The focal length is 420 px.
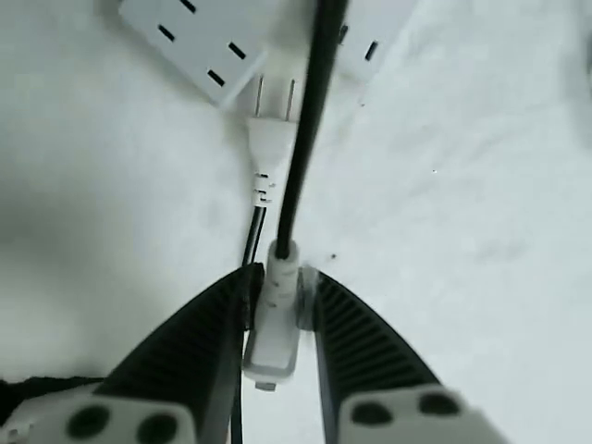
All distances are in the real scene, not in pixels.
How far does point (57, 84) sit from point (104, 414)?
142mm

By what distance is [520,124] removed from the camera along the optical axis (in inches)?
7.31

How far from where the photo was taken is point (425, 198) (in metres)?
0.20

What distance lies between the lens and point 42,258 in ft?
0.62

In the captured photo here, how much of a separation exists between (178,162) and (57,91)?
0.05 metres

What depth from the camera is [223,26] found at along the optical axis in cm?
15.2

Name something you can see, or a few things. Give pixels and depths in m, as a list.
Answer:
- loose white two-prong plug [269, 144]: 0.181 m
- white outlet strip [191, 36]: 0.153 m

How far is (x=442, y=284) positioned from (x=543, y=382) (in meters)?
0.09

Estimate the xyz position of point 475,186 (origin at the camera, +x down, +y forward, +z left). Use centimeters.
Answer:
(-1.4, 19.4, -8.5)

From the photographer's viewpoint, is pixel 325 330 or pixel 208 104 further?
pixel 208 104

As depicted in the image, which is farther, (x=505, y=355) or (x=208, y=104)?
(x=505, y=355)

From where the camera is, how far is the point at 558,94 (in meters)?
0.18

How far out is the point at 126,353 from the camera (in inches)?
8.23

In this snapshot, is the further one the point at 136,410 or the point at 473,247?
the point at 473,247

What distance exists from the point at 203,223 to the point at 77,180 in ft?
0.18

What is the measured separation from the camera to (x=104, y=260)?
0.633 feet

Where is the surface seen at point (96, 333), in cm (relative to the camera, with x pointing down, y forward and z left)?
(5.6, 20.5, 9.4)

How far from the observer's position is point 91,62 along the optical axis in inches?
6.53
